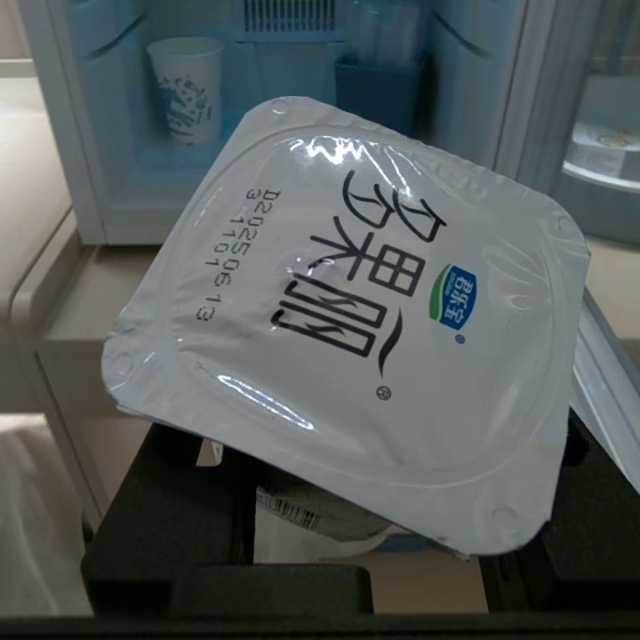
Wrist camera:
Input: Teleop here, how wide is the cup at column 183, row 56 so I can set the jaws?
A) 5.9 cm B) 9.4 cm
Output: A
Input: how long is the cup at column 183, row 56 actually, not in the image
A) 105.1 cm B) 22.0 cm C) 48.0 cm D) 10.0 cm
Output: D
